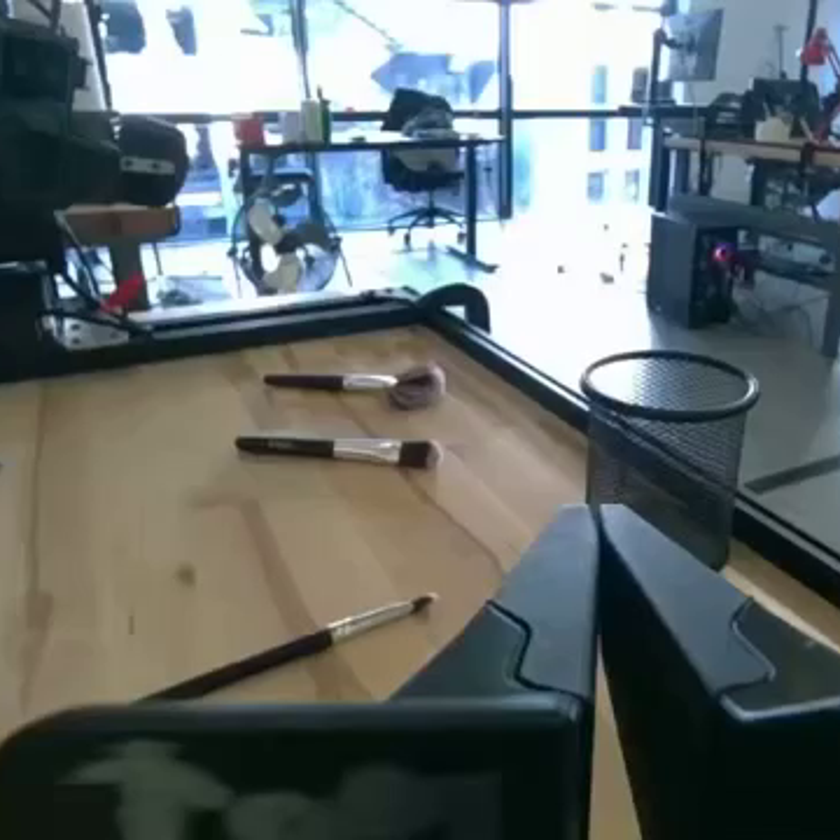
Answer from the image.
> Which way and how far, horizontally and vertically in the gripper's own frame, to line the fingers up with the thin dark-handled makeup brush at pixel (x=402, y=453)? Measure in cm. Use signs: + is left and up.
(+10.0, -14.8)
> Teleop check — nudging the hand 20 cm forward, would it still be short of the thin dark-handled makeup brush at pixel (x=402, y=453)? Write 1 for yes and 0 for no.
1
